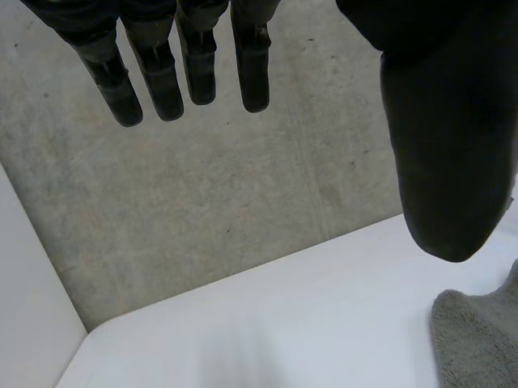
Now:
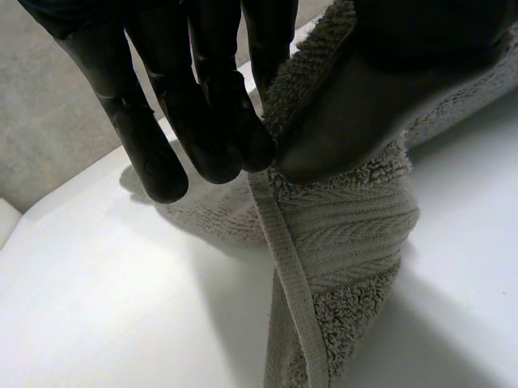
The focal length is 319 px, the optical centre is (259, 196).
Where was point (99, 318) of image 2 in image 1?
out of view
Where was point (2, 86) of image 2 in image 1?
[117, 223]
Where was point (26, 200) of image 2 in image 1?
[95, 317]
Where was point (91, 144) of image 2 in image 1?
[168, 282]
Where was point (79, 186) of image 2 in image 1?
[146, 329]
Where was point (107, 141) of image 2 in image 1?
[182, 282]
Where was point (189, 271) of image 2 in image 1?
out of view
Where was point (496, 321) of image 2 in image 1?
out of view
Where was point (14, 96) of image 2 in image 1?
[123, 232]
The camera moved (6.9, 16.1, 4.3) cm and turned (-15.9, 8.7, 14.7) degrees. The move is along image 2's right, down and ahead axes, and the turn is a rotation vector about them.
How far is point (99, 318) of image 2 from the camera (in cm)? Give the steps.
Match in image 1: out of view, so can't triangulate
Estimated depth ~ 24.1 cm
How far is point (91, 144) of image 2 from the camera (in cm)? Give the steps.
Match in image 1: (168, 282)
Lens distortion: small
Corrected for the turn = (168, 282) rotated by (15.9, -8.7, -14.7) degrees = (133, 221)
Shift in y = 221 - 144 = 77 px
Pixels from centre = 221 - 196 = 25 px
Depth = (focal length * move down - pixels from centre * move ahead) / shift = (319 * 16.1 - 25 * 4.3) / 77 = (5135.9 - 107.5) / 77 = 5028.4 / 77 = 65.3 cm
